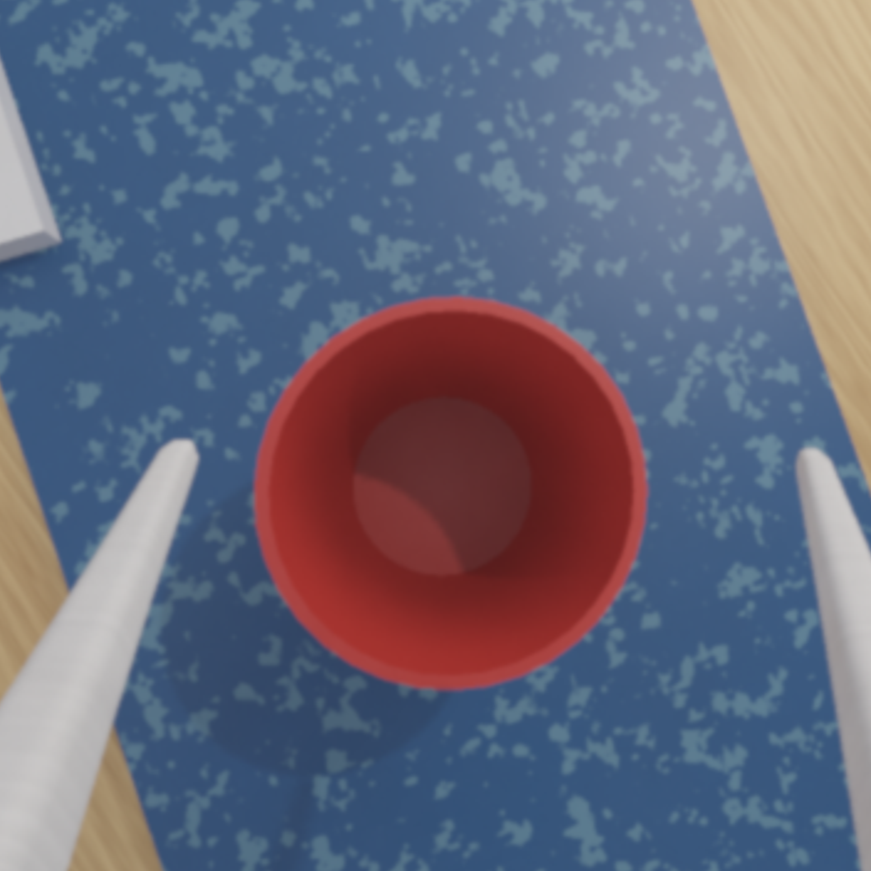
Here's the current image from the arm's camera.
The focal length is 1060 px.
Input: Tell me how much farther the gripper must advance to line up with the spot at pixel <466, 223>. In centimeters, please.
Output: 19.1 cm
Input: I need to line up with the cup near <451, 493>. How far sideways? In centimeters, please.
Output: left by 3.0 cm
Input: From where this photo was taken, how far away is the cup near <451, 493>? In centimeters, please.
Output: 33.1 cm
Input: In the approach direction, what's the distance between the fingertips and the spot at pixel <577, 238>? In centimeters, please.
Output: 19.2 cm
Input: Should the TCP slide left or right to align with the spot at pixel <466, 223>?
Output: left
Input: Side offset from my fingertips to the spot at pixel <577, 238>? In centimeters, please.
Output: right by 0.9 cm
